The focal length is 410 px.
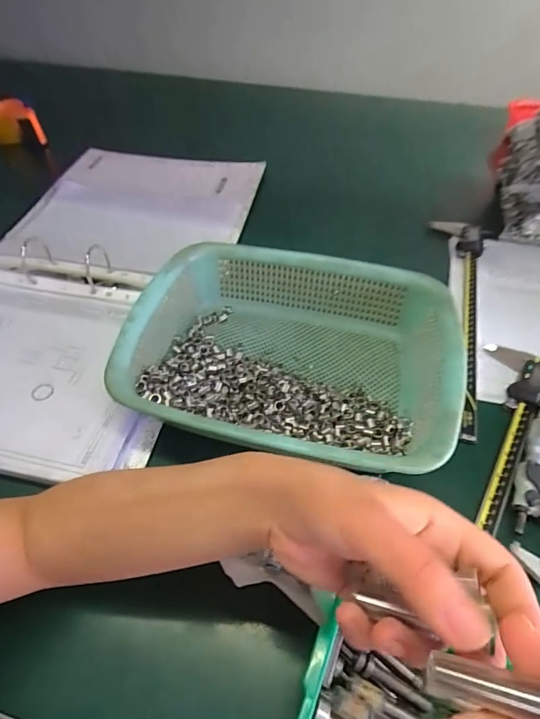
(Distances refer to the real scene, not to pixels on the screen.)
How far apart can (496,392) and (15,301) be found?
0.537 m

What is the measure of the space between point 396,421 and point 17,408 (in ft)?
1.157

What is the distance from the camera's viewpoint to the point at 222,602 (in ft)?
1.010

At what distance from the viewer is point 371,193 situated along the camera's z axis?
1.004 metres

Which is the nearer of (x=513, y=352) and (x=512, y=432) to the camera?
(x=512, y=432)

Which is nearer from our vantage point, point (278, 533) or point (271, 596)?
point (278, 533)

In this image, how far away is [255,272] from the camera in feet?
1.491

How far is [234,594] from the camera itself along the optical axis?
0.310 meters

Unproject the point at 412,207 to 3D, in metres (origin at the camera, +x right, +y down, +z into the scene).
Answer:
(0.340, -0.362, 0.983)

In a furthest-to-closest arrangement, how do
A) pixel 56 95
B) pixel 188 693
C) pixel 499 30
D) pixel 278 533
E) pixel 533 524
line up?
pixel 56 95 → pixel 499 30 → pixel 533 524 → pixel 188 693 → pixel 278 533

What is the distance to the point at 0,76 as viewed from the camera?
45.66 inches

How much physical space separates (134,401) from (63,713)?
0.207m

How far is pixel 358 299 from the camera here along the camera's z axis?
1.481 feet

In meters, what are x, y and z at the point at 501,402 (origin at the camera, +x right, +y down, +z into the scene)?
(0.239, 0.044, 0.427)

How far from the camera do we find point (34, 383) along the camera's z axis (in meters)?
0.401

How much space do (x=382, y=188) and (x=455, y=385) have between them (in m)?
0.775

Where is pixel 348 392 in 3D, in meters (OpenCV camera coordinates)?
(0.080, 0.034, 0.421)

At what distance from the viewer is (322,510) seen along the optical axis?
17.8 centimetres

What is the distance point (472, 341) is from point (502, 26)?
1.528 feet

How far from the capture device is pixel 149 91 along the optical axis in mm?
984

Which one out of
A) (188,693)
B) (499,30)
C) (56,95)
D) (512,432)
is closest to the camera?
(188,693)

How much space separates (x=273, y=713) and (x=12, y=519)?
0.217 meters

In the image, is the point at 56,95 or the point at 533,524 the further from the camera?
the point at 56,95
